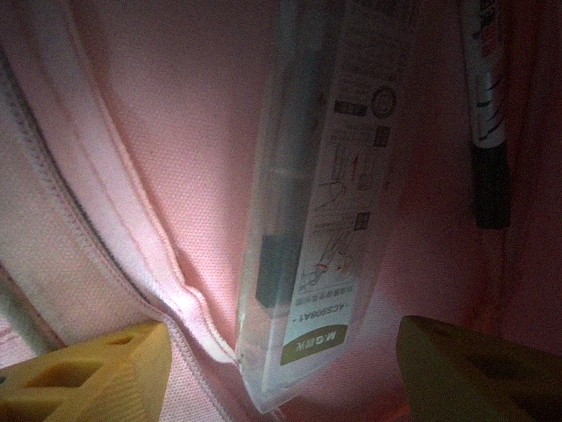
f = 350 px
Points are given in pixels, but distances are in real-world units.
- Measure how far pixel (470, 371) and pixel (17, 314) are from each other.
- It's about 9.4 centimetres.
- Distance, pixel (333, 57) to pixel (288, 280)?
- Straight line: 5.4 centimetres.
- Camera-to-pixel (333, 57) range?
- Somewhere near 7.3 centimetres.
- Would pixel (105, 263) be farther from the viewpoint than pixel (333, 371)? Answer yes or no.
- No.
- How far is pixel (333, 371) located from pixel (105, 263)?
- roughly 9.9 centimetres
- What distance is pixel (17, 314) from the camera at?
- About 7.5 centimetres from the camera.
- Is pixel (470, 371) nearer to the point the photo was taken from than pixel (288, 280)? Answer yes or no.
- Yes.
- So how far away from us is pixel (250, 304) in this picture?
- Depth: 9.6 centimetres.
